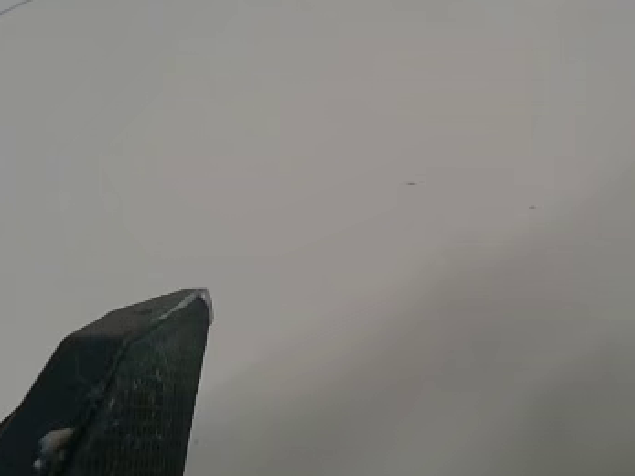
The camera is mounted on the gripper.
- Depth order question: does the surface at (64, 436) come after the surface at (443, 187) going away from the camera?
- No
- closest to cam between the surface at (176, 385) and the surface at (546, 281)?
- The surface at (176, 385) sits closer.
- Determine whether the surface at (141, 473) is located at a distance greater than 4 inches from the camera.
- No
